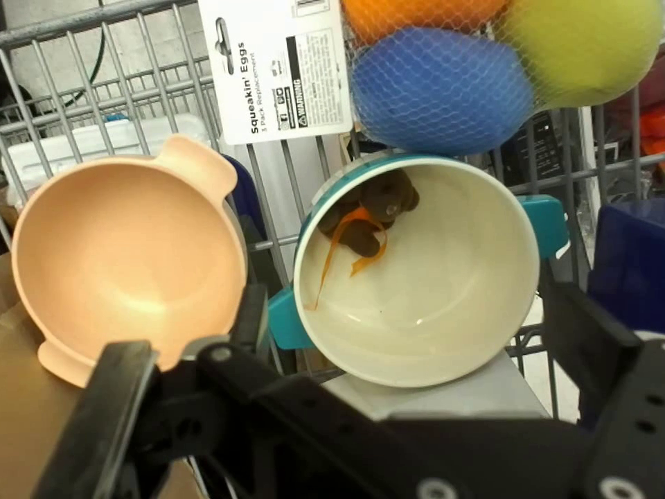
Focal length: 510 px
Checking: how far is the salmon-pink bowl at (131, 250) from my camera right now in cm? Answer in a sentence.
In camera coordinates, the salmon-pink bowl at (131, 250) has a depth of 30.5 centimeters.

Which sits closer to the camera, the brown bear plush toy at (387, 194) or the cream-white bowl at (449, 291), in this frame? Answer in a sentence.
Out of the brown bear plush toy at (387, 194) and the cream-white bowl at (449, 291), closest to the camera is the brown bear plush toy.

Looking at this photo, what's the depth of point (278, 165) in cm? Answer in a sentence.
The estimated depth of point (278, 165) from the camera is 32.7 centimeters.

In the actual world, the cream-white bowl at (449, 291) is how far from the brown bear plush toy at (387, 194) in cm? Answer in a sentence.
The distance of the cream-white bowl at (449, 291) from the brown bear plush toy at (387, 194) is about 8.4 centimeters.

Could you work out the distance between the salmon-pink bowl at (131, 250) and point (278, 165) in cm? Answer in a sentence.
In the real scene, the salmon-pink bowl at (131, 250) and point (278, 165) are separated by 10.5 centimeters, point to point.

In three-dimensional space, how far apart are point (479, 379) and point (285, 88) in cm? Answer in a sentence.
Point (285, 88) lies at a distance from point (479, 379) of about 18.8 centimeters.

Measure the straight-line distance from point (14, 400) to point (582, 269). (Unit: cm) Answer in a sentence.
A string stretched from point (14, 400) to point (582, 269) would measure 33.3 centimeters.

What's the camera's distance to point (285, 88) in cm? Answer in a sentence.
Point (285, 88) sits 26.3 centimeters from the camera.

